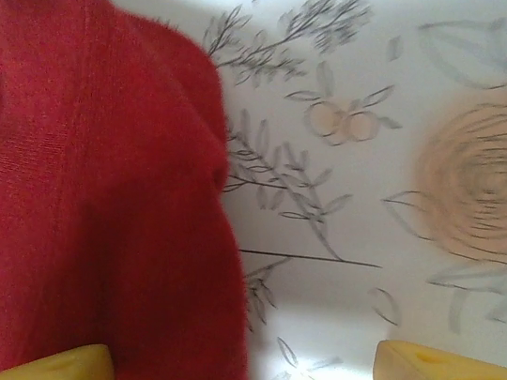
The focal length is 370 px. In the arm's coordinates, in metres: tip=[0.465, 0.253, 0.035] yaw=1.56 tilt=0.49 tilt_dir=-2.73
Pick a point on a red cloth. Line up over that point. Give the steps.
Red cloth: pixel (83, 230)
Where the gripper would land: (249, 349)
Offset right in the picture ≈ -0.041 m
Offset up in the picture ≈ 0.034 m
Picture right, in the arm's axes = (cos(yaw), sin(yaw)) = (cos(1.56), sin(1.56)) = (0.011, 1.000)
Picture up, in the arm's axes = (-sin(yaw), cos(yaw)) = (-1.000, 0.011)
Move = offset right × picture right + offset up × picture up = -0.041 × (0.011, 1.000) + 0.034 × (-1.000, 0.011) = (-0.034, -0.041) m
Target = tip + move = (0.465, 0.253) + (-0.034, -0.041) = (0.431, 0.212) m
Length of the move = √((-0.034)² + (-0.041)²) = 0.053 m
Lined up to begin with (within 0.02 m)? 0.053 ≥ 0.02, so no
